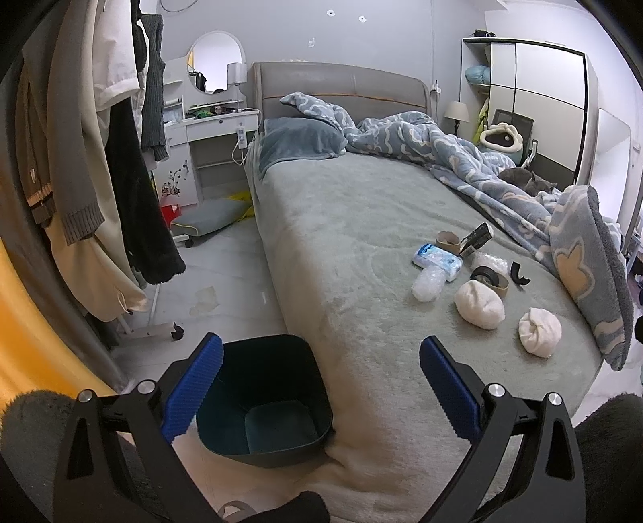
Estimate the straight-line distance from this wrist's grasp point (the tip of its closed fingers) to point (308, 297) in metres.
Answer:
0.278

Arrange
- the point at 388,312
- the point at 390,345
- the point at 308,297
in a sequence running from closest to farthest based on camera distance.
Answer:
the point at 390,345 < the point at 388,312 < the point at 308,297

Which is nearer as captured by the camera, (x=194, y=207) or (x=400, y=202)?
(x=400, y=202)

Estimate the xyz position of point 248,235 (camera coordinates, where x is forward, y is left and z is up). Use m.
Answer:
(1.332, 0.392, 0.173)

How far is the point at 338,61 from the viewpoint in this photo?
58.86 inches

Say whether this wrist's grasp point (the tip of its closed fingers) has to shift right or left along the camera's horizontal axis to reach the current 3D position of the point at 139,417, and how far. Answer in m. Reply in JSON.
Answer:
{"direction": "left", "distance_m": 0.053}

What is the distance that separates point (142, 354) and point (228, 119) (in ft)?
4.636

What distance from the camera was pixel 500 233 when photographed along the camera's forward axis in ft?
1.589

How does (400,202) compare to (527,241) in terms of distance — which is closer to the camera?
(527,241)

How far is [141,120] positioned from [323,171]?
77.2 cm

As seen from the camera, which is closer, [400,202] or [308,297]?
[308,297]

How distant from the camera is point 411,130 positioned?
936 mm

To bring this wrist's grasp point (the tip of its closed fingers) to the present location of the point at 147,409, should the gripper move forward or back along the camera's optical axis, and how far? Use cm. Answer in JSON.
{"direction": "back", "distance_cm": 7.8}

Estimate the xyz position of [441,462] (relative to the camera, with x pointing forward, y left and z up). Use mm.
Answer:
(147, -108, -174)

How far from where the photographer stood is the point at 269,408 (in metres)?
0.574

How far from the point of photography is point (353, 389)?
0.833ft

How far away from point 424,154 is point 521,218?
0.614 metres

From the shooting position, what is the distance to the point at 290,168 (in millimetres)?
869

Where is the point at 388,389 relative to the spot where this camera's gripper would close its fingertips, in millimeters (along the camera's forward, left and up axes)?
(93, -71, -90)

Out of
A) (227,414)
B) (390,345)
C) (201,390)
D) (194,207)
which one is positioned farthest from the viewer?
(194,207)

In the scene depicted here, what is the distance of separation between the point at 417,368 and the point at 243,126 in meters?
1.645

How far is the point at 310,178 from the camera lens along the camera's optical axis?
0.741 m

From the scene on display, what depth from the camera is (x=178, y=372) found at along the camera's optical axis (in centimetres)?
7.5

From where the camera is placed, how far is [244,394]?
1.745 ft

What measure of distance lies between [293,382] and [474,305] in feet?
1.481

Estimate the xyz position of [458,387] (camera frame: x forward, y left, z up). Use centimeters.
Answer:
(7.0, -5.0, -4.3)

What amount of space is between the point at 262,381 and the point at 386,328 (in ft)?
1.243
